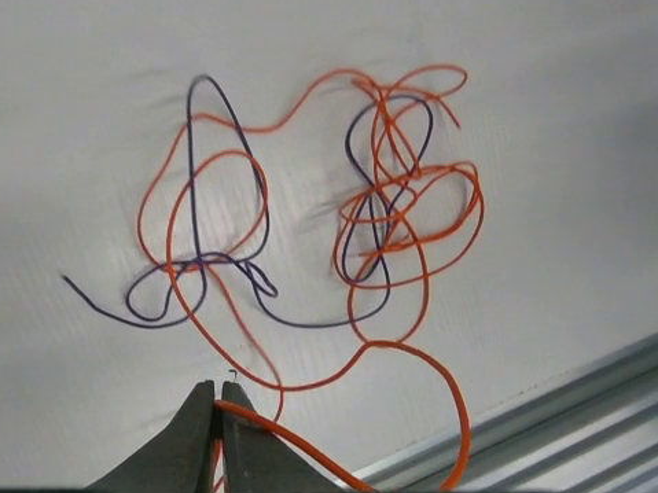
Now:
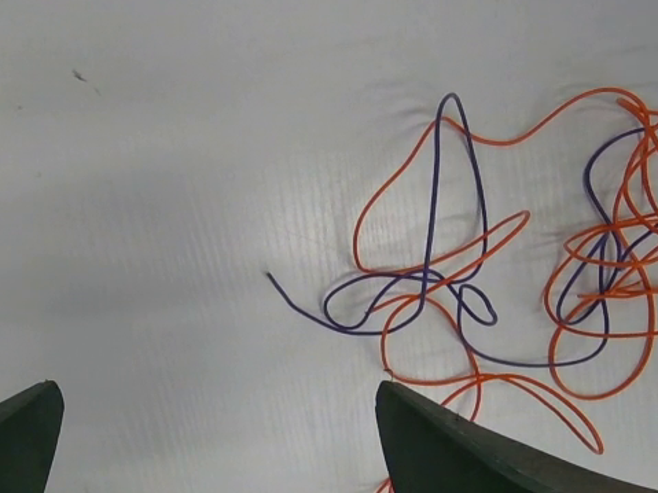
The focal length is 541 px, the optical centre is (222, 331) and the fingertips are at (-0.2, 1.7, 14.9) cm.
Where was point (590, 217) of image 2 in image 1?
[357, 183]
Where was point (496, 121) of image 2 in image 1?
[257, 109]
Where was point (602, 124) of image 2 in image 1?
[349, 100]
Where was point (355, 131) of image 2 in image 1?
[126, 128]
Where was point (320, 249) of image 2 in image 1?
[115, 247]
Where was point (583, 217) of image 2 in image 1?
[351, 184]
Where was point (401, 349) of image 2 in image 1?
[208, 332]
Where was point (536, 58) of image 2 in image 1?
[280, 49]
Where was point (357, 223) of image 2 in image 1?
[139, 217]
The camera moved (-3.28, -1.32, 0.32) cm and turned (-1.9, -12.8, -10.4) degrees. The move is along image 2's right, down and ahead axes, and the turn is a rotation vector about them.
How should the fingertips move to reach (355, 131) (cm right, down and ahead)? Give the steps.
Same point in image 1: (126, 128)
Lens distortion: small
Corrected for the turn = (126, 128) rotated by (1.9, 12.8, 10.4) degrees = (287, 106)
Parallax in x = 287 - 355 = -68 px
Pixels from centre = 287 - 222 = 65 px
Depth = (focal length * move right - pixels from centre * move ahead) / parallax = (541 * (-3.28) - 65 * 0.32) / (-68) = (-1774.48 - 20.8) / (-68) = -1795.28 / (-68) = 26.4 cm
Right of the camera = (x - centre x) * depth / focal length = (355 - 222) * 26.4 / 541 = 6.5 cm
Down from the camera = (y - centre y) * depth / focal length = (131 - 331) * 26.4 / 541 = -9.8 cm
From the fingertips = (right, down, depth) - fingertips = (6.5, -9.8, 26.4) - (-0.2, 1.7, 14.9) = (6.7, -11.5, 11.5) cm
Between the fingers? no
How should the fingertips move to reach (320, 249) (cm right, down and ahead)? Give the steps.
Same point in image 1: (115, 247)
Lens distortion: small
Corrected for the turn = (115, 247) rotated by (1.9, 12.8, 10.4) degrees = (255, 223)
Parallax in x = 255 - 320 = -65 px
Pixels from centre = 255 - 222 = 33 px
Depth = (focal length * move right - pixels from centre * move ahead) / parallax = (541 * (-3.28) - 33 * 0.32) / (-65) = (-1774.48 - 10.56) / (-65) = -1785.04 / (-65) = 27.5 cm
Right of the camera = (x - centre x) * depth / focal length = (320 - 222) * 27.5 / 541 = 5.0 cm
Down from the camera = (y - centre y) * depth / focal length = (249 - 331) * 27.5 / 541 = -4.2 cm
From the fingertips = (right, down, depth) - fingertips = (5.0, -4.2, 27.5) - (-0.2, 1.7, 14.9) = (5.2, -5.9, 12.6) cm
Between the fingers? no
